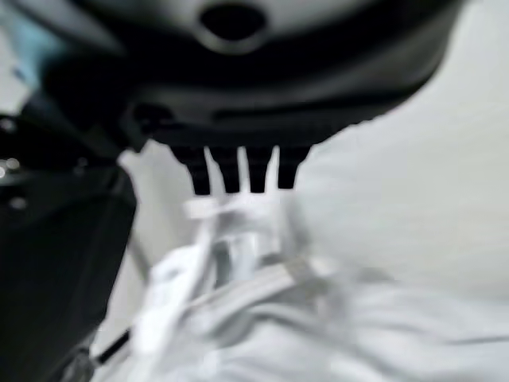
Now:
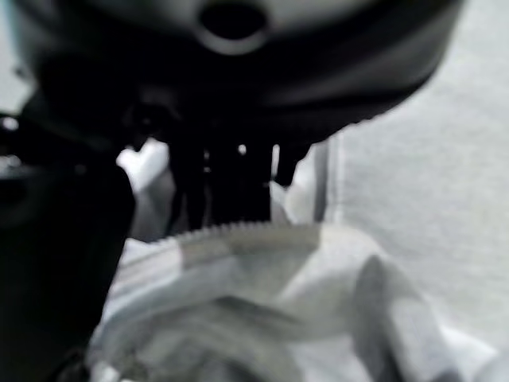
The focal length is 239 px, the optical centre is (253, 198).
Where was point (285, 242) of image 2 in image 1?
[297, 301]
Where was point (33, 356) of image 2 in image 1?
on the gripper
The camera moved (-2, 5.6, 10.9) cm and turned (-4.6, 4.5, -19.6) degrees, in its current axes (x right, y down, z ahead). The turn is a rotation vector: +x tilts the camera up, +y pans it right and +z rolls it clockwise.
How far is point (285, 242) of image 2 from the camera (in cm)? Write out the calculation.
In image 1: (297, 301)
Lens distortion: small
With the camera's turn undone = (297, 301) rotated by (4.6, -4.5, 19.6) degrees = (245, 284)
Parallax in y = 284 - 242 = 42 px
Pixels from centre = 284 - 198 = 86 px
Depth = (focal length × move down - pixels from centre × move ahead) / parallax = (239 × 5.6 - 86 × 10.9) / 42 = (1338.4 - 937.4) / 42 = 401 / 42 = 9.5 cm
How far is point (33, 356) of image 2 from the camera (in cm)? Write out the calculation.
In image 1: it moves with the camera, so can't triangulate
Depth ≈ 6.6 cm
